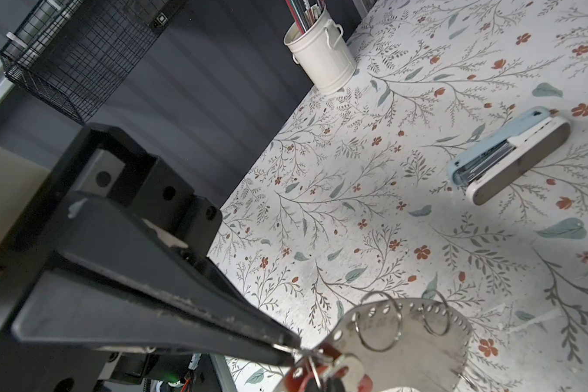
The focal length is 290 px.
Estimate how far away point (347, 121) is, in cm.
51.8
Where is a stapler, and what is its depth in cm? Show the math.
Location: (502, 157)
Edges: (495, 132), (525, 172)
Size in the image = sqrt((525 - 495)^2 + (172 - 132)^2) = 50 px
True size: about 4.7 cm
Distance from the camera = focal length * true size / size in the image = 290 * 4.7 / 50 = 27.3 cm
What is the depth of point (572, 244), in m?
0.241
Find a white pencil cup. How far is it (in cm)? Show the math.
Location: (320, 50)
Edges: (300, 65), (344, 41)
Size in the image = sqrt((344 - 300)^2 + (65 - 41)^2) = 50 px
True size: about 9.0 cm
Distance from the camera = focal length * true size / size in the image = 290 * 9.0 / 50 = 52.2 cm
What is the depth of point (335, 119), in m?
0.544
